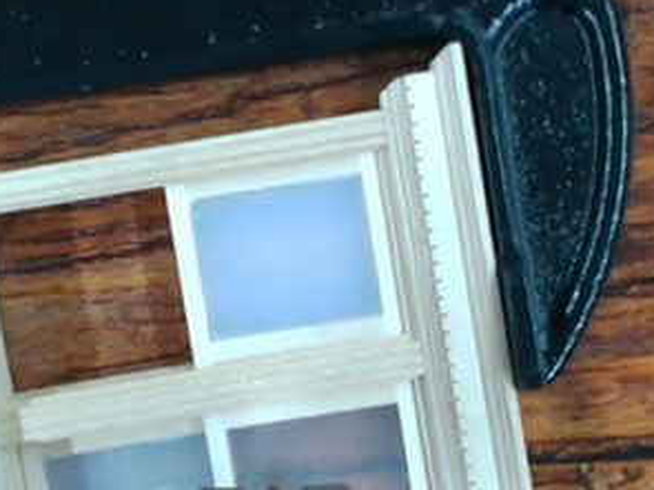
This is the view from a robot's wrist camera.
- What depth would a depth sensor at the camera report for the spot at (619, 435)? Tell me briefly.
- Its depth is about 29.1 centimeters.
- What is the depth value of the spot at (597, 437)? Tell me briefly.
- The camera is 29.1 centimeters from the spot at (597, 437).
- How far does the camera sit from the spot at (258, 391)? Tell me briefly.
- Estimated at 27.5 centimeters.
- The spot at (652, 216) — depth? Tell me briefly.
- I'd estimate 28.6 centimeters.
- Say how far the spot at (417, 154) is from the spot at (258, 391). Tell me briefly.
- About 7.8 centimeters apart.
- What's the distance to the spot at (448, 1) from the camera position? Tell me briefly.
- Looks like 26.4 centimeters.
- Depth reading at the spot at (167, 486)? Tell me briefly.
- Roughly 28.4 centimeters.
